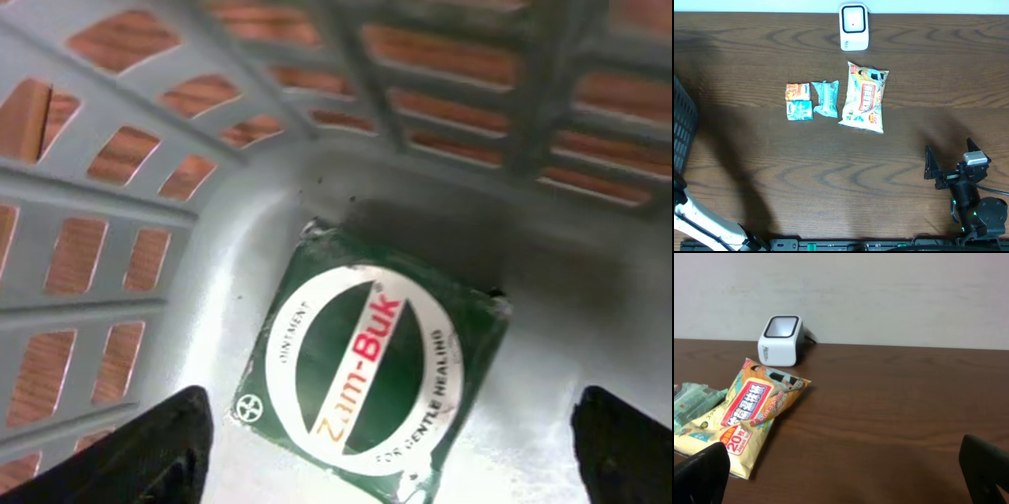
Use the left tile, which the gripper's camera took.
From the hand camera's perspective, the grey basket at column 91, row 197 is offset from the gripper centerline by 3.4 centimetres up.
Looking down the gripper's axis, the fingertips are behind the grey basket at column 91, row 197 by 3.9 centimetres.
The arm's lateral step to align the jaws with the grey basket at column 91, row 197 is 7.5 centimetres left.
